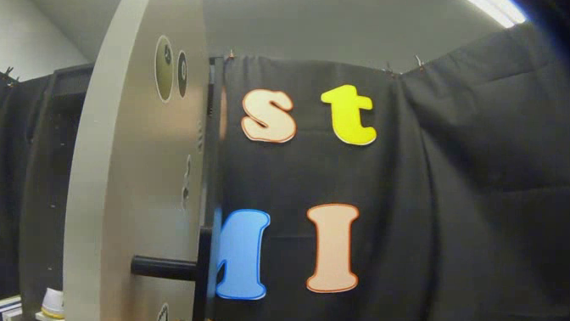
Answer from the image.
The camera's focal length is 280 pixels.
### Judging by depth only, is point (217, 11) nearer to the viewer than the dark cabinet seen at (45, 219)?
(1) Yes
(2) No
2

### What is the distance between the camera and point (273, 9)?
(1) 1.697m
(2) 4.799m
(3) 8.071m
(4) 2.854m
1

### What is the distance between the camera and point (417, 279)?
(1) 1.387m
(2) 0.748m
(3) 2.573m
2

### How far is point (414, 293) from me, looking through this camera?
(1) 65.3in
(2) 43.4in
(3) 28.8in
3

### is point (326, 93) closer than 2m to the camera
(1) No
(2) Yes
2

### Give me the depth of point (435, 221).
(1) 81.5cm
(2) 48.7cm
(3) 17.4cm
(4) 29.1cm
1

